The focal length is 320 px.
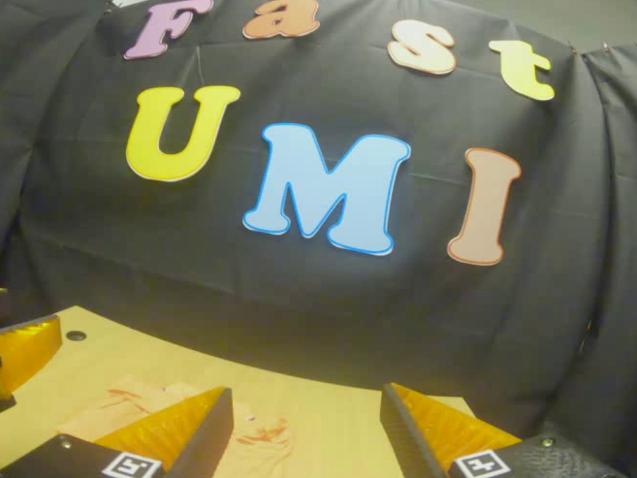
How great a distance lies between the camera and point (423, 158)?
2.121 ft

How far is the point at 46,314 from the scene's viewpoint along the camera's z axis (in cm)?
66.3

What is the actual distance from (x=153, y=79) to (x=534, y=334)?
129.1 cm

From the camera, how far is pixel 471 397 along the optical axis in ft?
2.073

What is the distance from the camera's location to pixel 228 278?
698mm

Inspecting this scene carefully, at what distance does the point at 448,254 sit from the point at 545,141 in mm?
449

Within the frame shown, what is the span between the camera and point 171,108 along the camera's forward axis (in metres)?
0.688

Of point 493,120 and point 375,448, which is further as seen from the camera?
point 493,120

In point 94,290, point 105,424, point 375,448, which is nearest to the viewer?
point 105,424

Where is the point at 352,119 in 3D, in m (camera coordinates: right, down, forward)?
(0.079, -0.310, 0.657)

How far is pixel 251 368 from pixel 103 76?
112.0 centimetres

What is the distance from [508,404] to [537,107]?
0.901m

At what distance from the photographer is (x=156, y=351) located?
61.6 cm

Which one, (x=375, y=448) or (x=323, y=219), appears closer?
(x=375, y=448)

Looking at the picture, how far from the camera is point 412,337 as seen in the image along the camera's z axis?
0.667 meters

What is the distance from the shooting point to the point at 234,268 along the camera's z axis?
697 mm

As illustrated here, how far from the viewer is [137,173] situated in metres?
0.698

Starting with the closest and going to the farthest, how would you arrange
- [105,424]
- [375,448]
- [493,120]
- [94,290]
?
[105,424], [375,448], [493,120], [94,290]

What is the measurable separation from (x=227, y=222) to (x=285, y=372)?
0.435 meters

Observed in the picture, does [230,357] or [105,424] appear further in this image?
[230,357]

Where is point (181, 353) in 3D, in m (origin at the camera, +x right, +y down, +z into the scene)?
(-0.326, 0.307, 0.640)

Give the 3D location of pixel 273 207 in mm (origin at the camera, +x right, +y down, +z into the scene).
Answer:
(-99, -82, 687)

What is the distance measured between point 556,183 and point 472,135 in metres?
0.266
